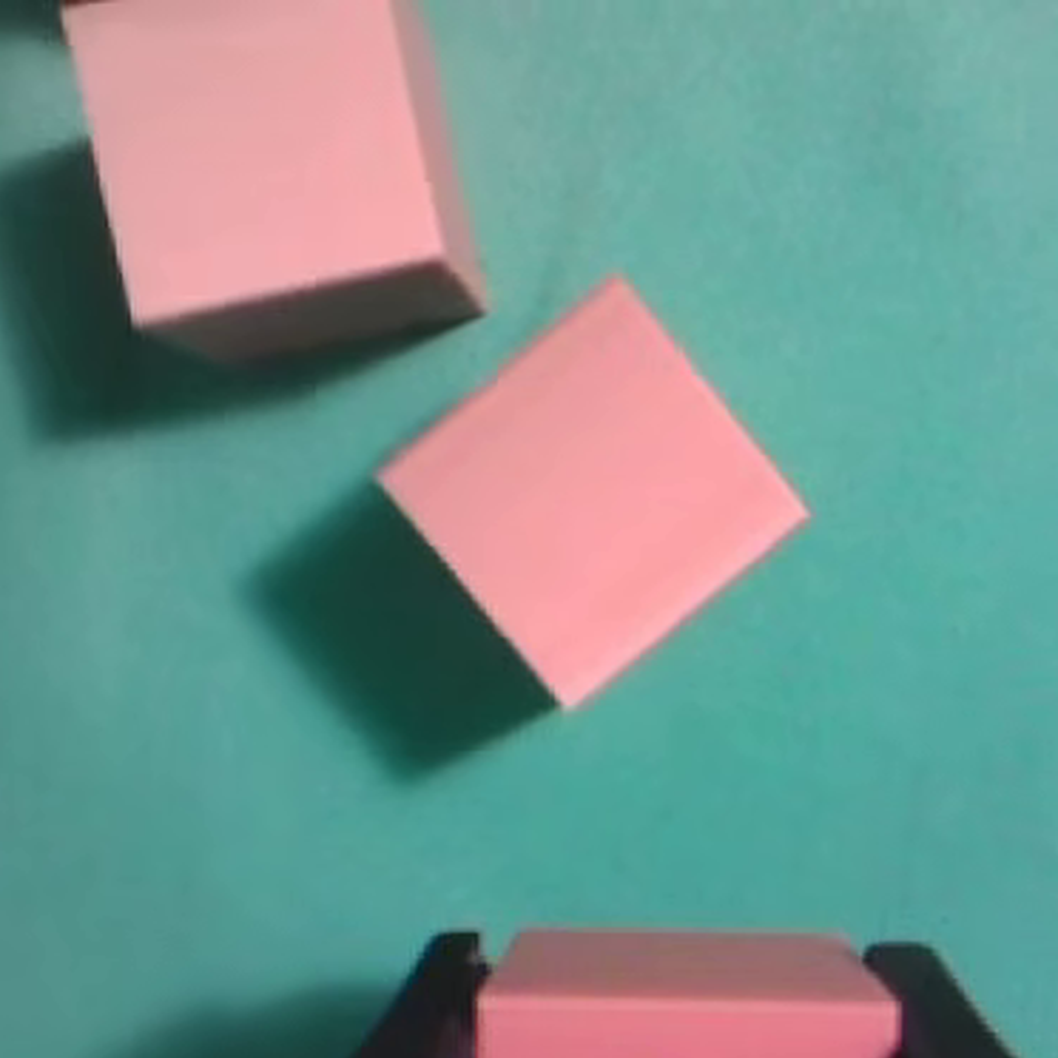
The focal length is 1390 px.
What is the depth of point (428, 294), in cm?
14.6
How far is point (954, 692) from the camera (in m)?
0.16
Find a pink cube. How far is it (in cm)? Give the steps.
Pixel: (595, 496)
Opposite edges: (472, 592), (714, 394)
Span in pixels = sqrt((714 - 472)**2 + (592 - 394)**2) = 313 px
True span ~ 3.0 cm
Depth = focal length * true span / span in pixels = 1390 * 3.0 / 313 = 13.3 cm
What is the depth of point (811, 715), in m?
0.16
